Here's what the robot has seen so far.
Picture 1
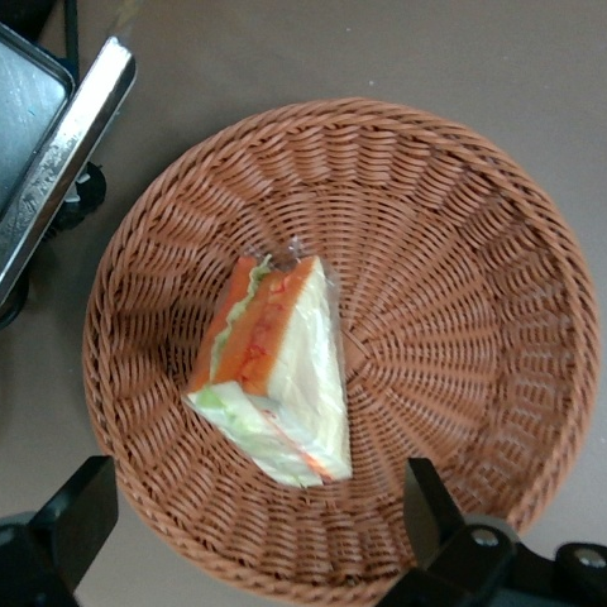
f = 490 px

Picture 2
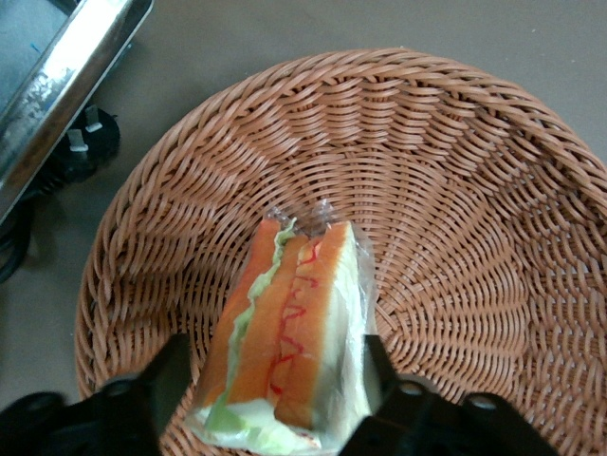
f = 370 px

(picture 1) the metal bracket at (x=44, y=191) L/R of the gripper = left
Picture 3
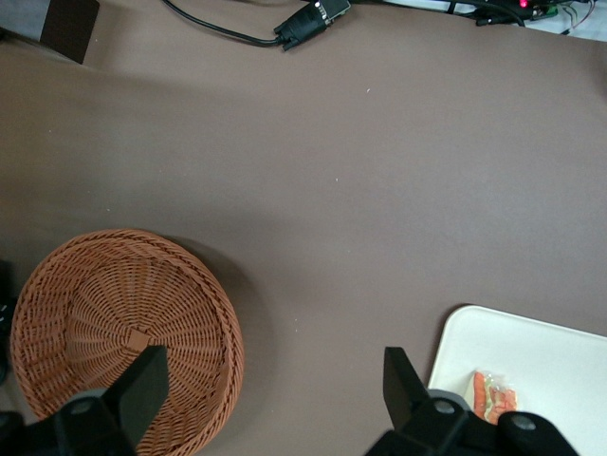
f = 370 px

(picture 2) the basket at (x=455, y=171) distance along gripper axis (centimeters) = 7.2
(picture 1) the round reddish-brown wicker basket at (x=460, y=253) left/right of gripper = right
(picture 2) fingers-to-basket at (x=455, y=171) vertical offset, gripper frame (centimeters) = up 7.9
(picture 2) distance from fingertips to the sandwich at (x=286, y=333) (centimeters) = 4.3
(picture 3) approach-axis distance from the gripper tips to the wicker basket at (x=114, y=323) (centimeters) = 29.3
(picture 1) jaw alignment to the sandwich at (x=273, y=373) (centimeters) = right 0.1; up 2.0
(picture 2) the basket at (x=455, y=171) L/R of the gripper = right
